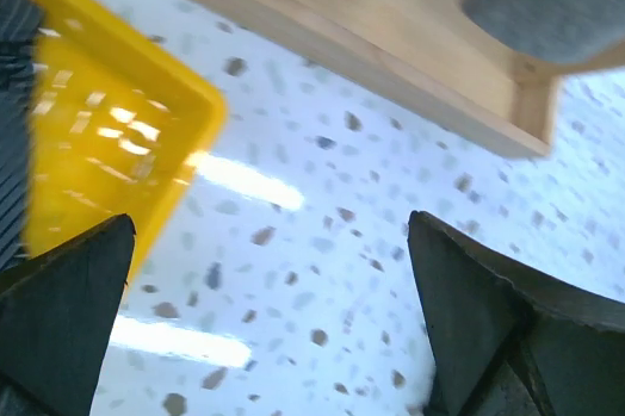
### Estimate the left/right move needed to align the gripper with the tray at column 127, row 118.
0.116m to the left to line up with the tray at column 127, row 118.

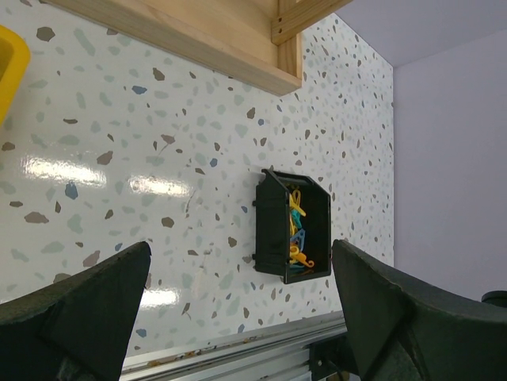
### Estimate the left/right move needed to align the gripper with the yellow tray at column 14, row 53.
0.202m to the left to line up with the yellow tray at column 14, row 53.

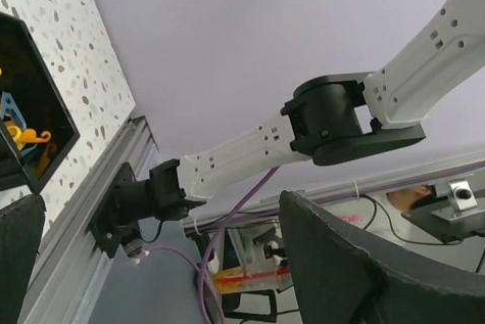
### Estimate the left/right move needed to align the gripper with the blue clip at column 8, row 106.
0.176m to the left to line up with the blue clip at column 8, row 106.

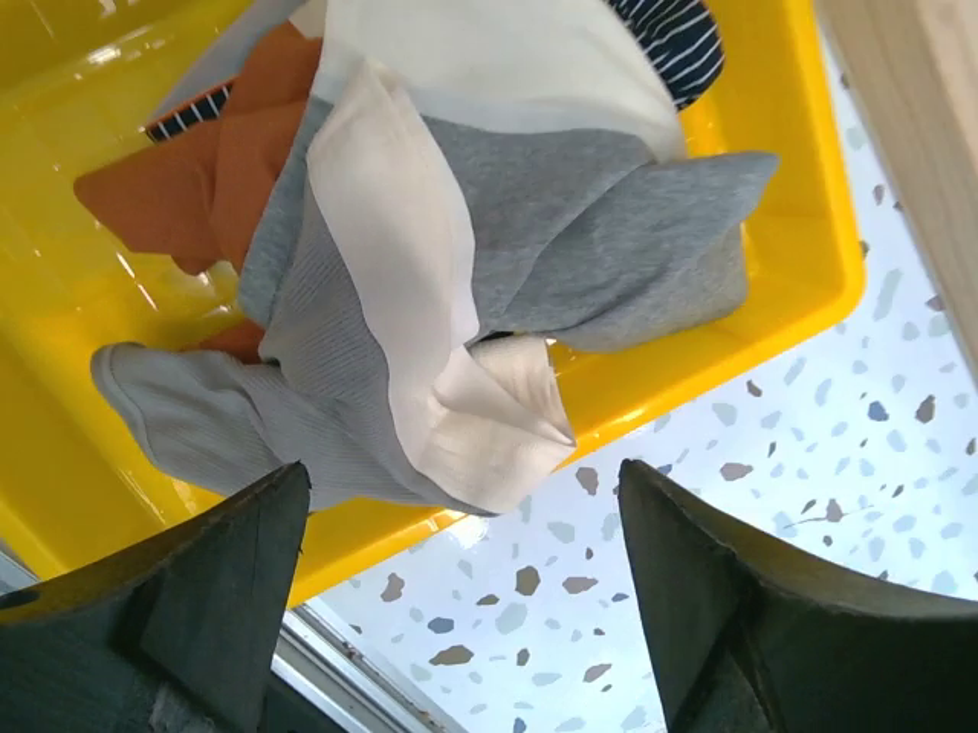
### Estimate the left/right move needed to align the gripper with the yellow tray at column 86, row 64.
0.152m to the left to line up with the yellow tray at column 86, row 64.

